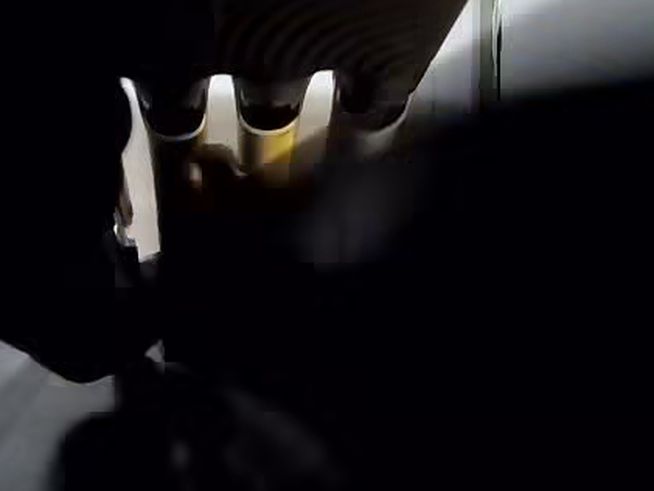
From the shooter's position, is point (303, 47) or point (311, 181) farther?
point (311, 181)

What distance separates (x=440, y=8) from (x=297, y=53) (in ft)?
0.082

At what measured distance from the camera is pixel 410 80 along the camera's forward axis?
0.108 meters

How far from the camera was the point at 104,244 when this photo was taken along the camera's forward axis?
0.317 ft

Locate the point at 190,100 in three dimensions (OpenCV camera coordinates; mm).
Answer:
(-30, -31, 108)

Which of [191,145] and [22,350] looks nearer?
[22,350]

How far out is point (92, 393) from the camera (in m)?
0.116

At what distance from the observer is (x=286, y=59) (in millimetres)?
100

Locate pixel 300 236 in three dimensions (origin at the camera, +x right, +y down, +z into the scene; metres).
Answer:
(-0.008, -0.002, 0.145)

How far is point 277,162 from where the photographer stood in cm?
14.1

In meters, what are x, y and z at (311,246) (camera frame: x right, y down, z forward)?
(-0.005, 0.000, 0.147)

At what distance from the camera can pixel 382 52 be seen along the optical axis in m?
0.100

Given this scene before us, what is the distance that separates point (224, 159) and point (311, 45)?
5.2 centimetres

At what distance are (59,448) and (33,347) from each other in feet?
0.099

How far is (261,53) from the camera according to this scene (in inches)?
3.72

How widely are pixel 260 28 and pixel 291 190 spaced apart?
60 mm

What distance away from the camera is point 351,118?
118mm

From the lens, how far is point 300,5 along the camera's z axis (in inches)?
3.34

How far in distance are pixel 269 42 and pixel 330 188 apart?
5.9 centimetres
